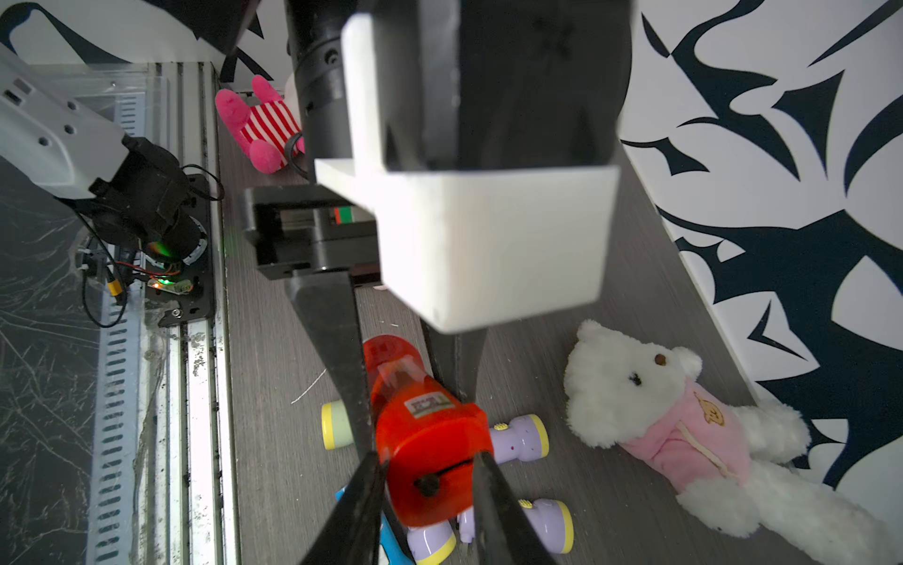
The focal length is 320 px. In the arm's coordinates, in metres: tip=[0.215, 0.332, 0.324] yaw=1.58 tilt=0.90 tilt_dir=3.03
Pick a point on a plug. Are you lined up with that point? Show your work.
Plug: pixel (428, 484)
Where the gripper would land if it went straight down: (434, 464)
Gap right in the picture: about -0.001 m
Gap up in the picture: about -0.005 m
Picture right, in the arm's axes = (cos(yaw), sin(yaw)) = (cos(1.58), sin(1.58)) = (-0.009, 1.000)
Picture up, in the arm's axes = (-sin(yaw), cos(yaw)) = (-1.000, -0.009)
Move = gap right * picture right + gap up * picture up = -0.001 * (-0.009, 1.000) + (-0.005) * (-1.000, -0.009) = (0.005, -0.001) m
New position = tip + move = (0.215, 0.332) + (0.005, -0.001) = (0.220, 0.331) m
Distance to move = sqrt(0.005^2 + (-0.001)^2) = 0.005 m
Lined up (within 0.02 m)? 0.005 < 0.02, so yes
